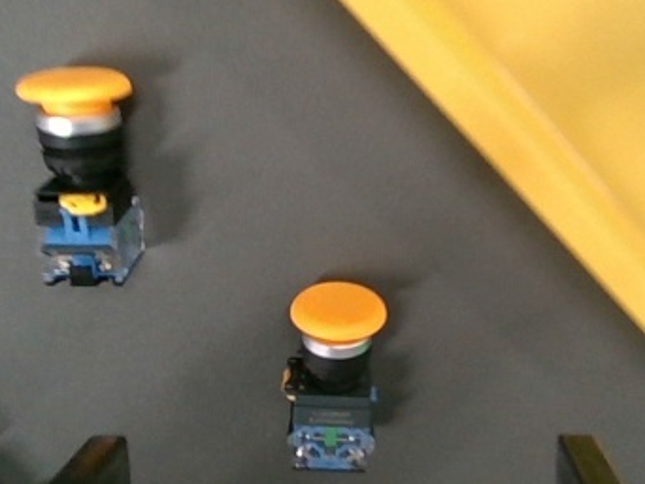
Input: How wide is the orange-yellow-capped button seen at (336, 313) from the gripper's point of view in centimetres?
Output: about 3.8 centimetres
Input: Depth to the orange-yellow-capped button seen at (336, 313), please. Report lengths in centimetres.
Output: about 29.5 centimetres
